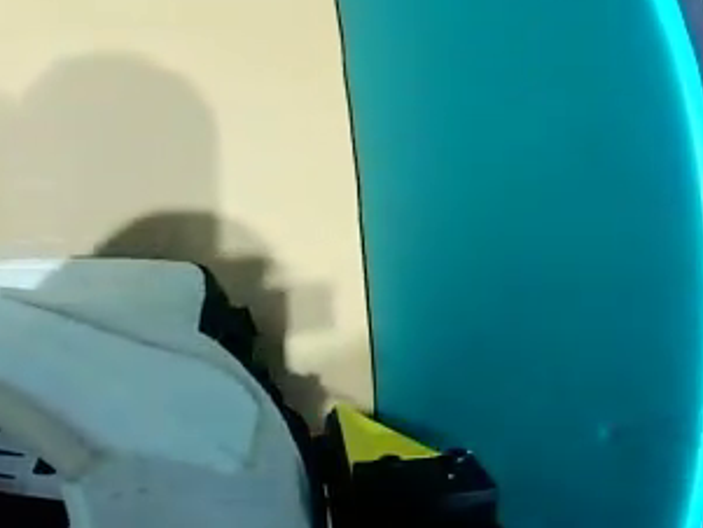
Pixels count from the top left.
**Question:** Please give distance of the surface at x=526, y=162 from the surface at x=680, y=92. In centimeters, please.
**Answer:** about 4.3 cm

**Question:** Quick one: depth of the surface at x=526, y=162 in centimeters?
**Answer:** about 10.8 cm

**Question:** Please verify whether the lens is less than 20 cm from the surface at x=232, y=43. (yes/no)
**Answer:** yes

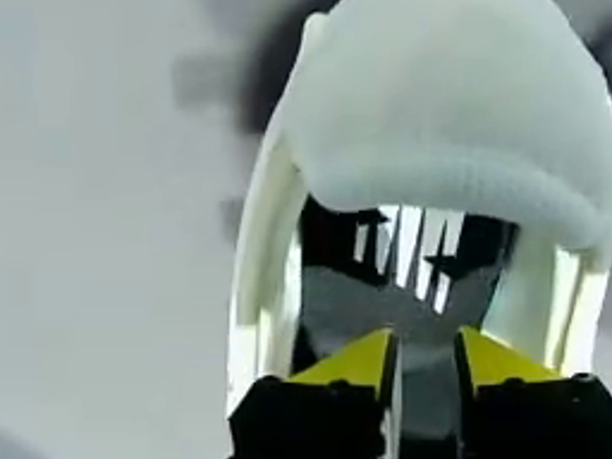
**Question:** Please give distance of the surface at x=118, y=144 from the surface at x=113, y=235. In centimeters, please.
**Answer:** about 4.0 cm

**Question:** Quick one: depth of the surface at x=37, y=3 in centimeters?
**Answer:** about 17.6 cm

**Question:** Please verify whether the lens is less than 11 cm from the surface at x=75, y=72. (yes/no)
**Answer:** no

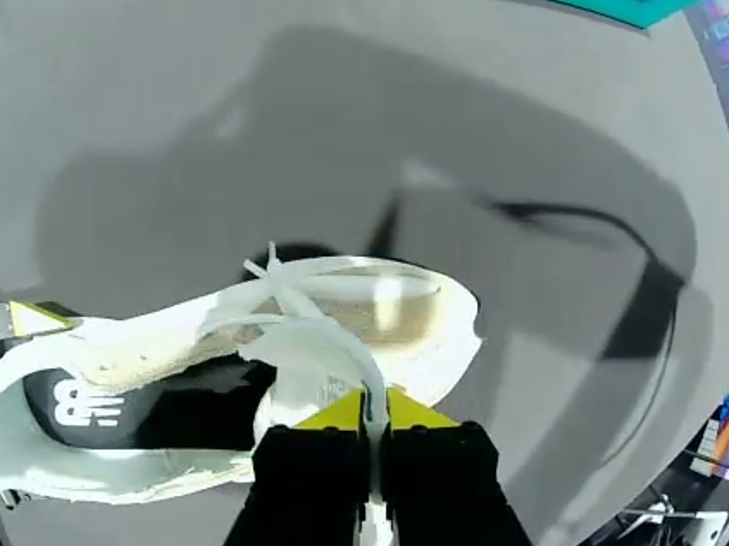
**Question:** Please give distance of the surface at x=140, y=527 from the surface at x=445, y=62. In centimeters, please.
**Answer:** about 42.5 cm

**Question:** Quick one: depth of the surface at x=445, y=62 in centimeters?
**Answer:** about 23.5 cm

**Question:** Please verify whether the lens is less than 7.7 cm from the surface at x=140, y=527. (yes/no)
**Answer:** no

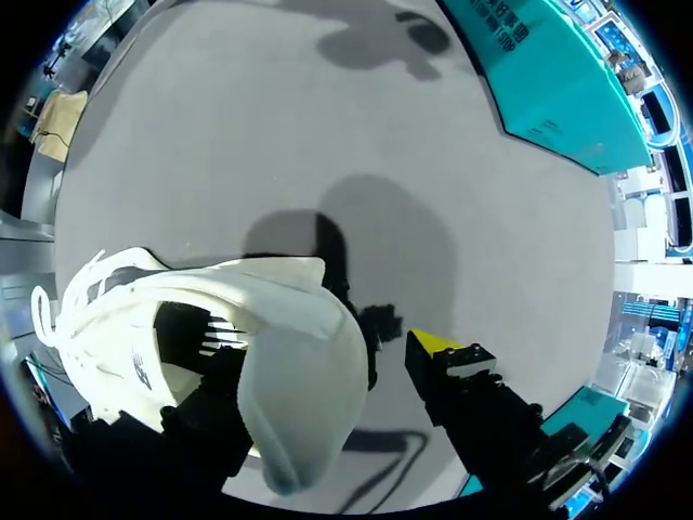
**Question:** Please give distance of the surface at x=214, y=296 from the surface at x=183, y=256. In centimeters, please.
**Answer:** about 11.0 cm

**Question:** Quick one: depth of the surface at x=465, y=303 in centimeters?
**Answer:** about 16.7 cm

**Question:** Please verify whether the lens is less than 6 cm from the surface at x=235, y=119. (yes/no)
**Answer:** no

